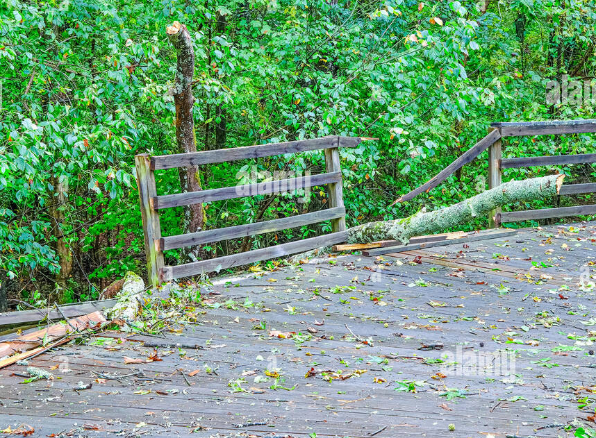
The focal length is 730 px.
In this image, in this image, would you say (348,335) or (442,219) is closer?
(348,335)

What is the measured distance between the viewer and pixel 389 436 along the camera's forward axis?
3990 millimetres

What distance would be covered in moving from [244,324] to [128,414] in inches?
75.6

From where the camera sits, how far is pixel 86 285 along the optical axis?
1342cm

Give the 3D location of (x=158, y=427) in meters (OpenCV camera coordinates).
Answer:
(-0.79, 1.17, 4.06)

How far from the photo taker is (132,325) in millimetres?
5905

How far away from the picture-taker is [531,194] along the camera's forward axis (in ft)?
24.2

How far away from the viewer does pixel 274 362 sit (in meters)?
5.22

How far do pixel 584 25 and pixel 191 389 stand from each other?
32.8ft

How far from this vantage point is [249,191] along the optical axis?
7.60 meters

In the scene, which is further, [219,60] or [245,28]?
[245,28]

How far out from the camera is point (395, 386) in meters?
4.79

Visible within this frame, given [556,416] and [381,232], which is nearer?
[556,416]

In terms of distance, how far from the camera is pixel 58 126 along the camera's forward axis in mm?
7640

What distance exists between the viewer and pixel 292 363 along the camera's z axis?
5212 mm

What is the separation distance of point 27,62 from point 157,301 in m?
3.88

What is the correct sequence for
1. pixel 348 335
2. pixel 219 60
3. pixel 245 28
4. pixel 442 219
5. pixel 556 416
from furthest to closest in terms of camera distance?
pixel 245 28
pixel 219 60
pixel 442 219
pixel 348 335
pixel 556 416

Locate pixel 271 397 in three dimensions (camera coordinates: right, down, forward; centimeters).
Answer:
(-17, 112, 456)

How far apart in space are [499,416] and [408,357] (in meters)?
1.17

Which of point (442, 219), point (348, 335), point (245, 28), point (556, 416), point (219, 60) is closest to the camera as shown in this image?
point (556, 416)

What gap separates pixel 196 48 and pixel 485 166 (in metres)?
6.81

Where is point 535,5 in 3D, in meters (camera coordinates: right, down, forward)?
(3.75, -3.38, 11.62)

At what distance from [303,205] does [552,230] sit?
4470mm
